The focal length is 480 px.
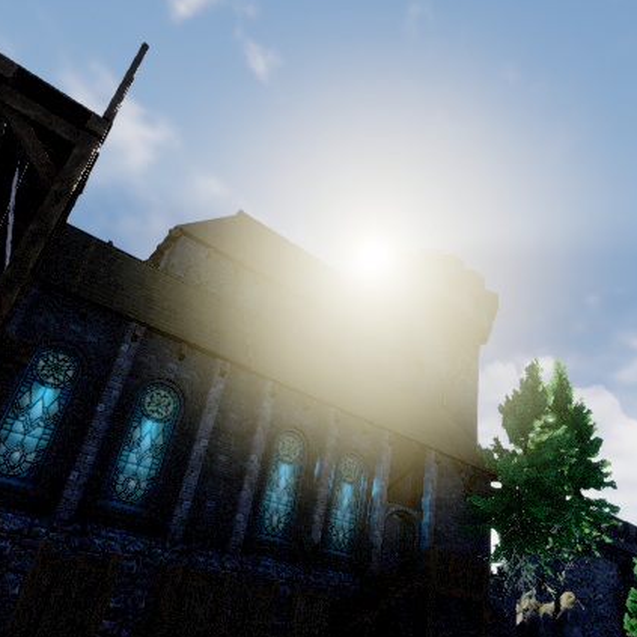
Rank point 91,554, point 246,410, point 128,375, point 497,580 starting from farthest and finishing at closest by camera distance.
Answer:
1. point 497,580
2. point 246,410
3. point 128,375
4. point 91,554

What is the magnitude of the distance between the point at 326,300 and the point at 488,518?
13439mm

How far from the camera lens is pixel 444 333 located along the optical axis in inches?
1213

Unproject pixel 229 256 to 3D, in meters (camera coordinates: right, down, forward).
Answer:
(-3.84, -2.65, 21.96)

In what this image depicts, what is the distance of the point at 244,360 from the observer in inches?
684

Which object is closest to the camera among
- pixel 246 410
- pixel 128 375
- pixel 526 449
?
pixel 128 375

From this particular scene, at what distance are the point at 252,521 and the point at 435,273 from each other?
20.4m

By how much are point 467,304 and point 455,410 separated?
760 cm

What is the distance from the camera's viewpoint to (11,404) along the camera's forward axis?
13.2 m

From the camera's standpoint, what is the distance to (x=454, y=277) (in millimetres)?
31805

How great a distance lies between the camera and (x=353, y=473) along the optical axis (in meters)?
19.1

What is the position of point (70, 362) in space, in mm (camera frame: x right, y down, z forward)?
(-7112, 1322, 14414)

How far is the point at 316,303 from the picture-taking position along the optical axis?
2436 centimetres

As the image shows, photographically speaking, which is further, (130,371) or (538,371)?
(538,371)

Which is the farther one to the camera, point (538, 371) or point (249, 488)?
point (538, 371)

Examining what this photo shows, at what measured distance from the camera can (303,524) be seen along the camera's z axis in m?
16.9

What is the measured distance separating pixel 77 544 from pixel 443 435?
16568mm

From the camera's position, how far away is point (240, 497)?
15513 mm

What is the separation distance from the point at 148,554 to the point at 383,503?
9275 mm

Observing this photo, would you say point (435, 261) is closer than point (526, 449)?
No

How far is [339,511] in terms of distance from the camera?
18.1 metres

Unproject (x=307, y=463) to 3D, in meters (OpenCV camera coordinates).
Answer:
(-0.35, 5.47, 17.79)

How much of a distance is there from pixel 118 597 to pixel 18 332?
24.9 ft
